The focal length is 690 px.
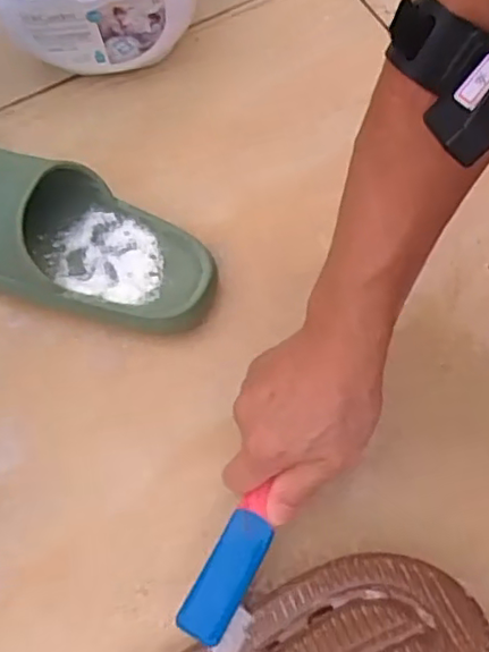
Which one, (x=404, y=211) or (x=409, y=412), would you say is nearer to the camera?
(x=404, y=211)

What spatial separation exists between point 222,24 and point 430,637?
0.540 metres

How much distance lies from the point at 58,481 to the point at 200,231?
0.215 metres

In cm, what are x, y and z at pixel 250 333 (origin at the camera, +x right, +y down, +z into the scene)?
(0.5, 0.5, 52.8)

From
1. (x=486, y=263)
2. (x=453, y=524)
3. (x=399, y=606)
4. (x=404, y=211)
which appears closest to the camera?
(x=404, y=211)

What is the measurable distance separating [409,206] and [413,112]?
4.9 centimetres

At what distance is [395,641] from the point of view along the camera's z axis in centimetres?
39.5

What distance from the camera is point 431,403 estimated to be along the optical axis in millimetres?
493

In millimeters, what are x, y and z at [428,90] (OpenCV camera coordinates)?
(90, -115, 323)

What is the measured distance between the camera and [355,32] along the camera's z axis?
2.033 feet

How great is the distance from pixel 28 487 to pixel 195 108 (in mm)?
342

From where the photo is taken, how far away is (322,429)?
39.6 cm

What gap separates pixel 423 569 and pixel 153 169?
37.1 centimetres

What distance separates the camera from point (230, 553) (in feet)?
1.429

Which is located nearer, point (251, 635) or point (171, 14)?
point (251, 635)

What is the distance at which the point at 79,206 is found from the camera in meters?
0.540

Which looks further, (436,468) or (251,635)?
(436,468)

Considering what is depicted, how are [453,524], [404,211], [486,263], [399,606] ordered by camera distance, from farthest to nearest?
[486,263], [453,524], [399,606], [404,211]

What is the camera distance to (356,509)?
47.3 centimetres

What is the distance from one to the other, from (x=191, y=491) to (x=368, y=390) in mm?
160

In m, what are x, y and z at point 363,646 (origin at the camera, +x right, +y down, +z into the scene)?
(0.067, 0.177, 0.400)

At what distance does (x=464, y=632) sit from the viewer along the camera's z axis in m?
0.379

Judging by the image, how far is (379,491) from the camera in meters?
0.476
